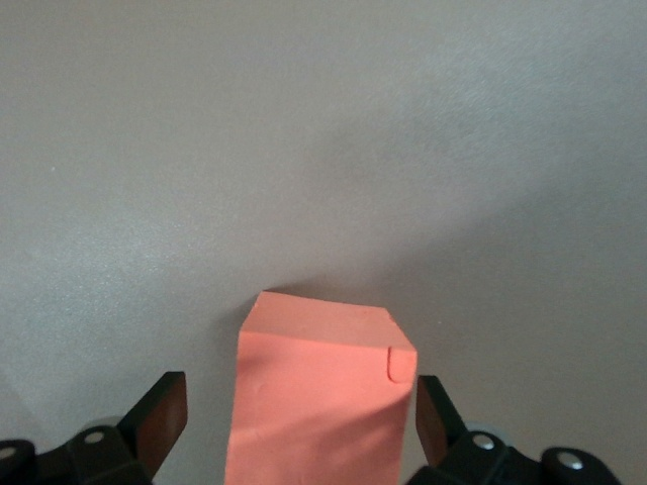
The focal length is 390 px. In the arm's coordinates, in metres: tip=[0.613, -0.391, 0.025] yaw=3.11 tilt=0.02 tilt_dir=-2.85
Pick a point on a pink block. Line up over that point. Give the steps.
Pink block: at (327, 369)
Where the gripper would land: (302, 394)
Offset right in the image ~ 0.010 m
Offset up in the image ~ 0.022 m
Image right, in the arm's axes = (cos(yaw), sin(yaw)) = (cos(3.11), sin(3.11)) = (-1.000, 0.032)
Image up, in the arm's axes = (-sin(yaw), cos(yaw)) = (-0.032, -1.000)
Move = offset right * image right + offset up * image up = 0.010 * (-1.000, 0.032) + 0.022 * (-0.032, -1.000) = (-0.011, -0.022) m
Target = tip + move = (0.613, -0.391) + (-0.011, -0.022) = (0.602, -0.413) m
Length of the move = sqrt((-0.011)**2 + (-0.022)**2) = 0.025 m
Lined up before moving (within 0.02 m)? 0.025 >= 0.02, so no
